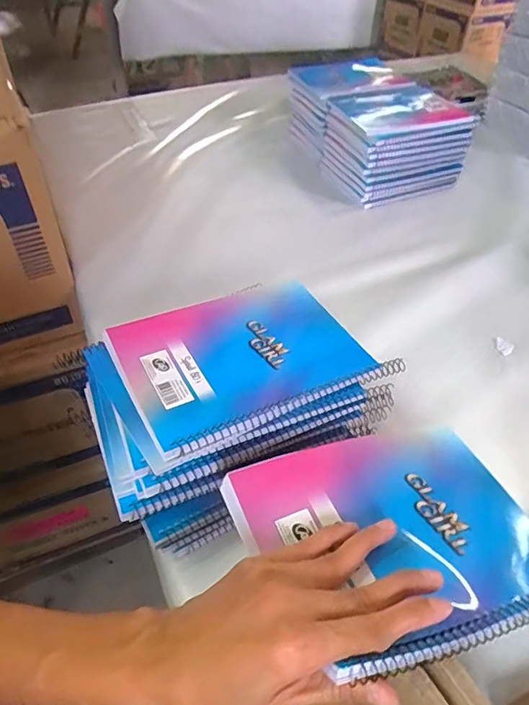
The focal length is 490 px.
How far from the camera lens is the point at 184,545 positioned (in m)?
0.410

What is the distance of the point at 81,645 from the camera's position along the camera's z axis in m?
0.257

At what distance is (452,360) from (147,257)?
440 mm

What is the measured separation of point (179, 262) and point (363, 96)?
487mm

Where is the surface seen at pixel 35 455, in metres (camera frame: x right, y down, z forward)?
(-0.398, 0.179, 0.860)

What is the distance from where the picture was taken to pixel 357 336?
61.6 centimetres

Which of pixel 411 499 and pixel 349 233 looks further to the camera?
pixel 349 233

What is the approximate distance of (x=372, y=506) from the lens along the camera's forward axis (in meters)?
0.324

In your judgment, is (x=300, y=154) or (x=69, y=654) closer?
(x=69, y=654)

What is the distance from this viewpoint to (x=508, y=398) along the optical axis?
55.5 centimetres

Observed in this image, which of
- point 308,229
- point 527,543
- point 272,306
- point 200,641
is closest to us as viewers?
point 200,641

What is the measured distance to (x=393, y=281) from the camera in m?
0.713

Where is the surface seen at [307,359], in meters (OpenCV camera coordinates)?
(0.037, 0.006, 0.426)

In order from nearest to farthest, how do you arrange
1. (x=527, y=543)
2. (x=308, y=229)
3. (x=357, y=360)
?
(x=527, y=543)
(x=357, y=360)
(x=308, y=229)

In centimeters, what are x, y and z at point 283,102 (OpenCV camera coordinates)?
(4.5, -58.4, 115.2)

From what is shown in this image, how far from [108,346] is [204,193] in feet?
1.439

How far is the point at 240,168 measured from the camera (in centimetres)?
93.6

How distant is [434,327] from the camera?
24.89 inches

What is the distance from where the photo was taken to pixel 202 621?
249 mm

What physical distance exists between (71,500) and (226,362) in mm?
730

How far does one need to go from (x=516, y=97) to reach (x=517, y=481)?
2.970ft

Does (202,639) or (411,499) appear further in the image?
(411,499)

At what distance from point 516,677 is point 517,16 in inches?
45.24
